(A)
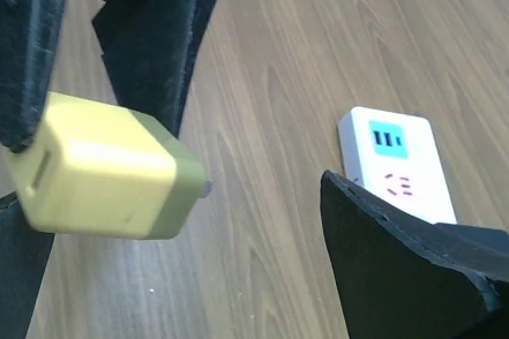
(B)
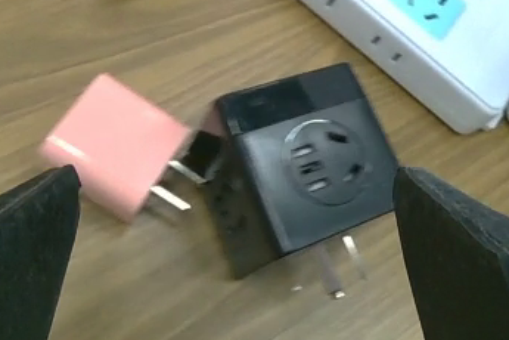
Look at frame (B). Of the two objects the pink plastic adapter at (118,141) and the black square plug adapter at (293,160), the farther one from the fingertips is the pink plastic adapter.
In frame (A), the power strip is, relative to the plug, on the right.
